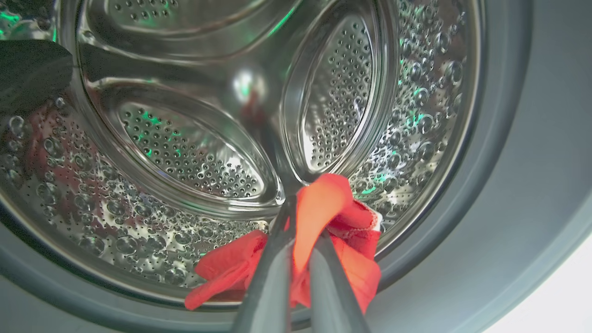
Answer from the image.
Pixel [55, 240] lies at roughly 14.5 cm from the camera.
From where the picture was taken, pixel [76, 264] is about 14.6 cm away.
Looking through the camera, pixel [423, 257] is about 14.4 cm away.
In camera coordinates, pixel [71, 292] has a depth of 13.3 cm.
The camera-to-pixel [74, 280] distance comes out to 13.9 cm.
